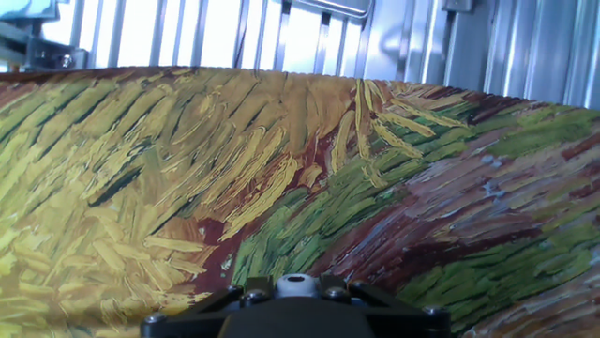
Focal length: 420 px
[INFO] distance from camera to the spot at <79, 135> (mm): 406
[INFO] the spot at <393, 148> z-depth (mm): 412
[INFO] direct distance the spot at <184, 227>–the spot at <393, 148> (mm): 218
